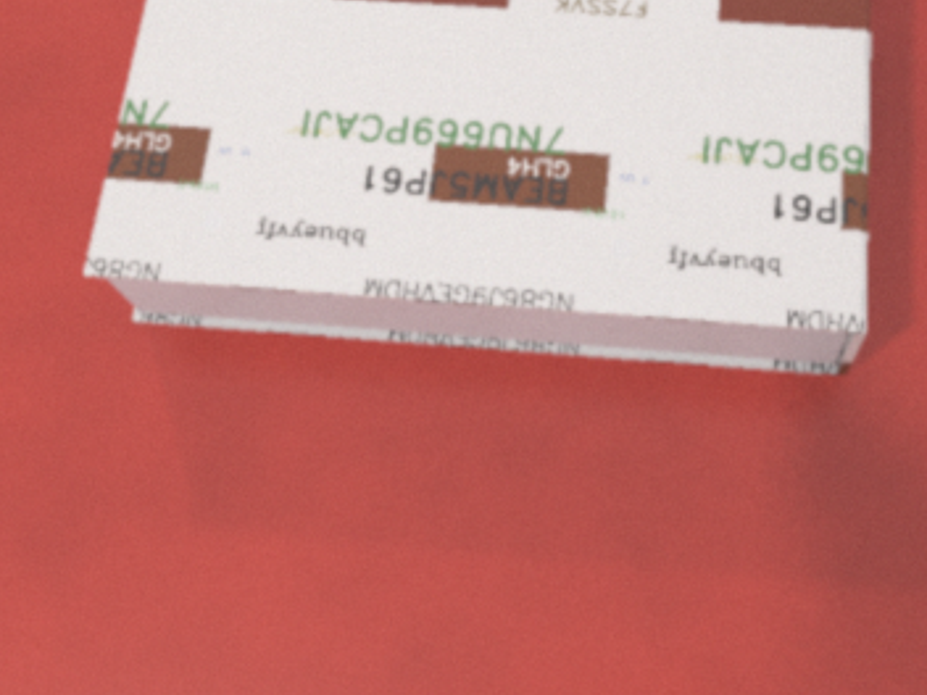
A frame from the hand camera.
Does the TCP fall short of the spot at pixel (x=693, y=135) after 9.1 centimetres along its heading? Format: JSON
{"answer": true}

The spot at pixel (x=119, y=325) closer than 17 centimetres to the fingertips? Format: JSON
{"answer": false}

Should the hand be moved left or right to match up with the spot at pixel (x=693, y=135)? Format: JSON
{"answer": "right"}

